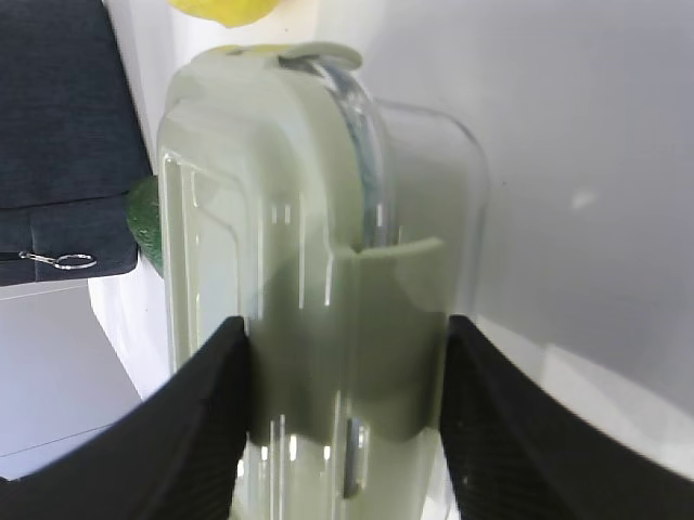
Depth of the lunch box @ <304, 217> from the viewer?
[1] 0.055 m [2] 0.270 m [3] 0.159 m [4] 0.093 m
[4]
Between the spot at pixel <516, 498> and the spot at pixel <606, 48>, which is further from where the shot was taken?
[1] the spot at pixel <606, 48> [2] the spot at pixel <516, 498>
[1]
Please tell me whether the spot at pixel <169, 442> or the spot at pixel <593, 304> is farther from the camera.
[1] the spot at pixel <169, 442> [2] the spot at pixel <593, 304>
[2]
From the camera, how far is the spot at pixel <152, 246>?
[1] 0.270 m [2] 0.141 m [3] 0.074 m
[1]
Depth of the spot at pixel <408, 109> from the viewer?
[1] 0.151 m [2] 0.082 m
[1]
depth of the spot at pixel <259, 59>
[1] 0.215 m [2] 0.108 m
[2]
